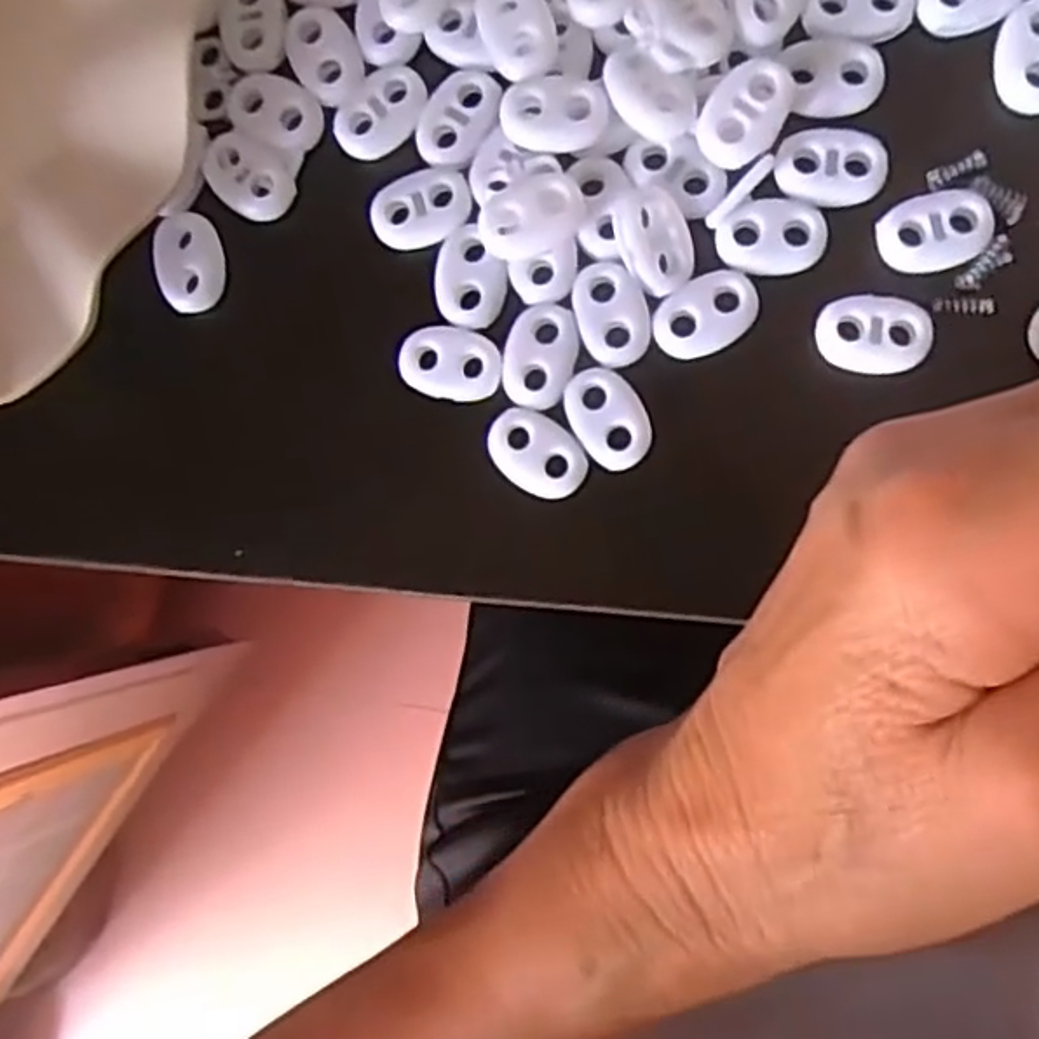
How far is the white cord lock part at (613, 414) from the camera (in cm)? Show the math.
Opposite edges: (578, 373), (638, 463)
True span ≈ 2.3 cm
Span in the image = √((638 - 578)² + (463 - 373)²) = 108 px
Focal length ≈ 1010 px
Distance = focal length × true span / span in the image = 1010 × 2.3 / 108 = 21.5 cm
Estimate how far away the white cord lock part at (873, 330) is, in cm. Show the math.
Opposite edges: (813, 335), (934, 335)
True span ≈ 2.5 cm
Span in the image = 934 - 813 = 121 px
Distance = focal length × true span / span in the image = 1010 × 2.5 / 121 = 20.9 cm
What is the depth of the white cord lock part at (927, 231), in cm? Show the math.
Opposite edges: (876, 245), (995, 219)
True span ≈ 2.5 cm
Span in the image = √((995 - 876)² + (245 - 219)²) = 122 px
Distance = focal length × true span / span in the image = 1010 × 2.5 / 122 = 20.7 cm
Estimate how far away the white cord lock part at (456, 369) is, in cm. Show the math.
Opposite edges: (397, 364), (501, 364)
True span ≈ 2.2 cm
Span in the image = 501 - 397 = 104 px
Distance = focal length × true span / span in the image = 1010 × 2.2 / 104 = 21.4 cm
